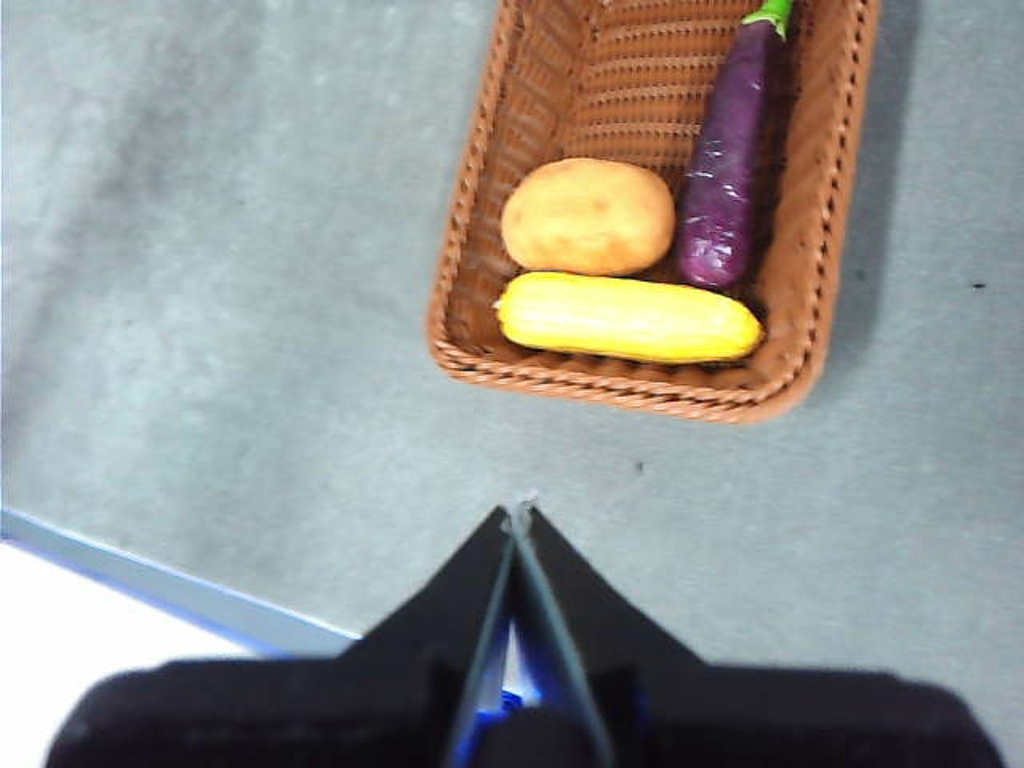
Question: From the corn cob at (x=629, y=320), in which camera directions and by how much does the potato at (x=586, y=216) lie? Left/right, up/down, forward/back please. Measure in metres.
Answer: Left by 0.021m, then up by 0.050m, then back by 0.001m.

Question: Using the wrist camera's axes, express the position of the eggplant at (x=730, y=167) relative to the corn cob at (x=629, y=320) as left/right, up/down and forward/back distances. Measure in metres.
Answer: Right by 0.048m, then up by 0.073m, then back by 0.002m.

Question: From what you can see, is the potato too wide to fit between fingers opened to 0.04m? (yes/no)
Answer: Yes.

Question: Is the corn cob too wide for fingers limited to a 0.027m opening? (yes/no)
Answer: Yes.

